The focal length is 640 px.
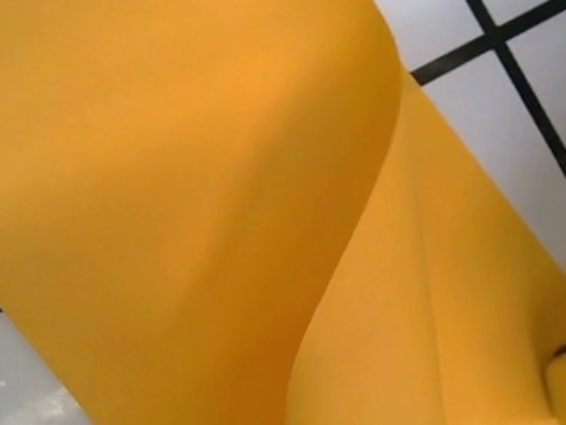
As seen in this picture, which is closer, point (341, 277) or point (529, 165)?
point (341, 277)

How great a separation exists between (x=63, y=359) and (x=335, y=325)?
51 millimetres

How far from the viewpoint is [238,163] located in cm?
12.9

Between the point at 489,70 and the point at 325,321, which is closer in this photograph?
the point at 325,321

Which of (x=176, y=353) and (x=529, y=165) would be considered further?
(x=529, y=165)

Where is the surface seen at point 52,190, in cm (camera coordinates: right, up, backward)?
(-4.4, 0.4, -12.1)

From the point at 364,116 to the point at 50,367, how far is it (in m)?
0.080

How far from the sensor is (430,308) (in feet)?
0.424

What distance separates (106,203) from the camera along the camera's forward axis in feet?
0.402

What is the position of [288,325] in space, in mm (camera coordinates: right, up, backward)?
(1, -22, -124)

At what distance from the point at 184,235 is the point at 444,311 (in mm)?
56

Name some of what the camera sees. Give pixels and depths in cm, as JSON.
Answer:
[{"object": "paper", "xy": [168, 155], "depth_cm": 12.6}]

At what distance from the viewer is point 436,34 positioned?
14.2 cm

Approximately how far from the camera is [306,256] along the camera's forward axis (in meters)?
0.128

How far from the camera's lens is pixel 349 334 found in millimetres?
112

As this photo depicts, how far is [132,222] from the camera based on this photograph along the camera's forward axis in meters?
0.123

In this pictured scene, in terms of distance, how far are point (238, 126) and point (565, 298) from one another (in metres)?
0.080

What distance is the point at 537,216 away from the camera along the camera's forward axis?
0.140 m
